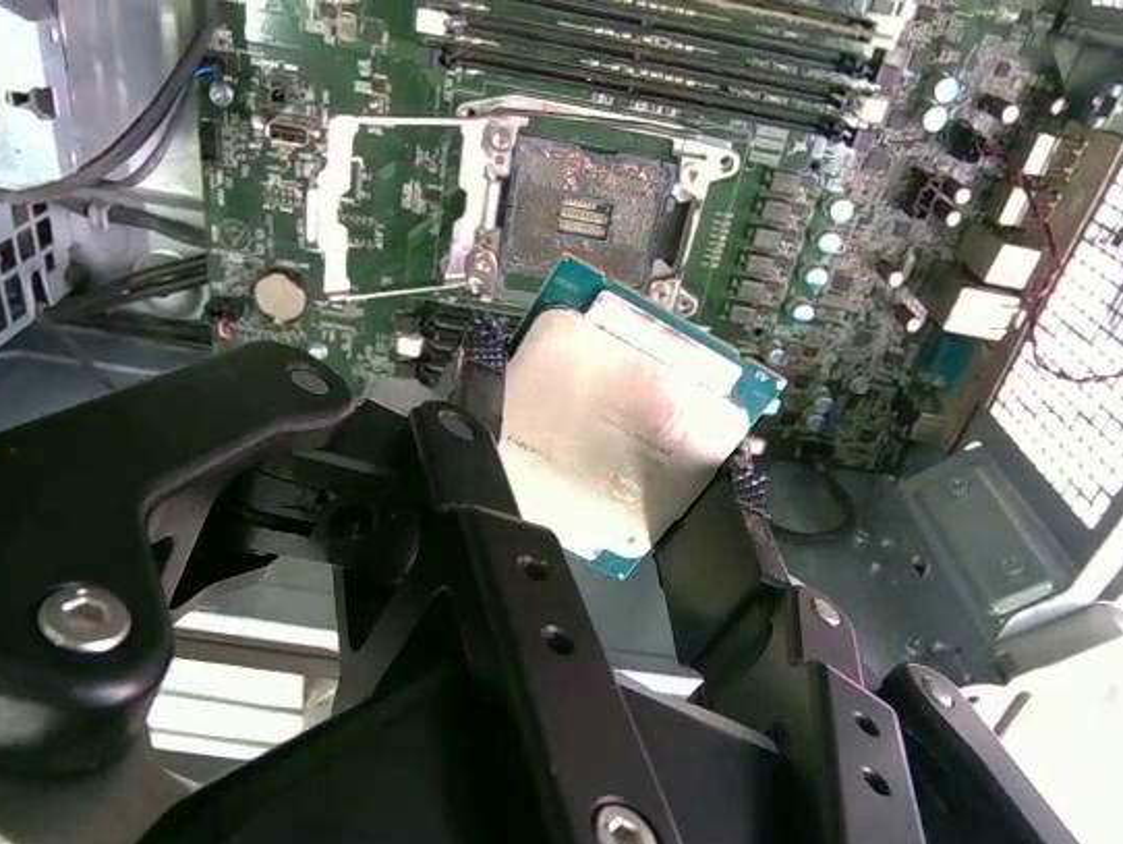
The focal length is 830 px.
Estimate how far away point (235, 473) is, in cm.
9.0
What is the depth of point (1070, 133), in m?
0.279
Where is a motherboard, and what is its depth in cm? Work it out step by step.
Pixel: (786, 166)
Edges: (212, 235), (1032, 235)
Span in pixels = 1032 - 212 = 820 px
True span: about 30.3 cm
Depth = focal length * true span / span in pixels = 830 * 30.3 / 820 = 30.7 cm
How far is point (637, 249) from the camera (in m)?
0.314
